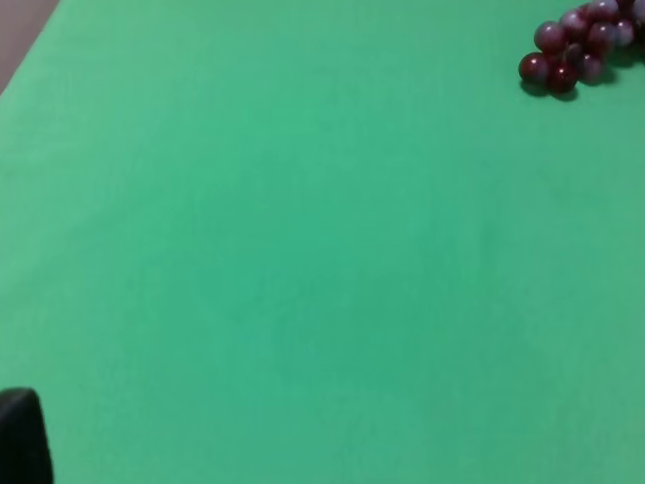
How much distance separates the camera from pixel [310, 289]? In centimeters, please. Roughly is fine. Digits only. 38
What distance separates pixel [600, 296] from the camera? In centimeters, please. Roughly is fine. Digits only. 39
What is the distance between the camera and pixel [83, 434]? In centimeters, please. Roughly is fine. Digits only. 10
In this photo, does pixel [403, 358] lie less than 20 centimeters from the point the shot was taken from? Nope.
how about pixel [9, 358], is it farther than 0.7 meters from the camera Nope.
